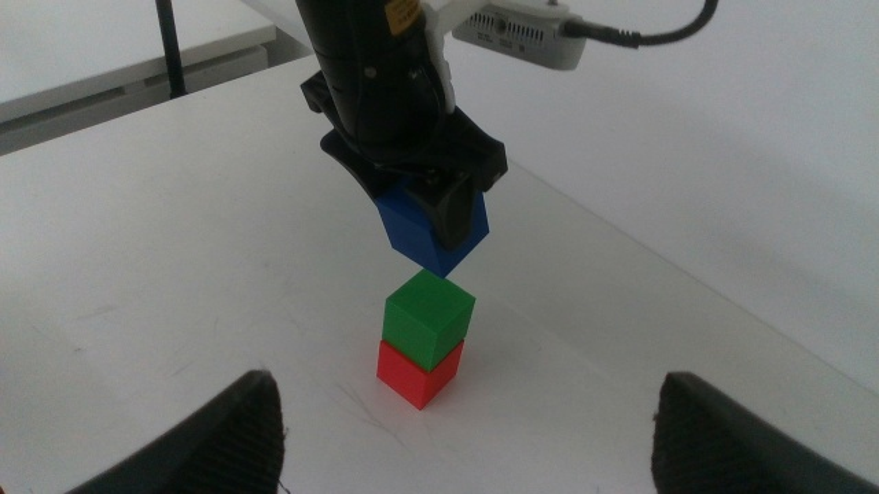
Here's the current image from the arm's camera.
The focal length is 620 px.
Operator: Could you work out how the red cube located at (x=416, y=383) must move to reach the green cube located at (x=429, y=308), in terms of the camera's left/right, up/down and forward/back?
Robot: right: 0.011 m, up: 0.067 m, back: 0.045 m
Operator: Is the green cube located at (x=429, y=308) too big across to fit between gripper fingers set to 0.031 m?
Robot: yes
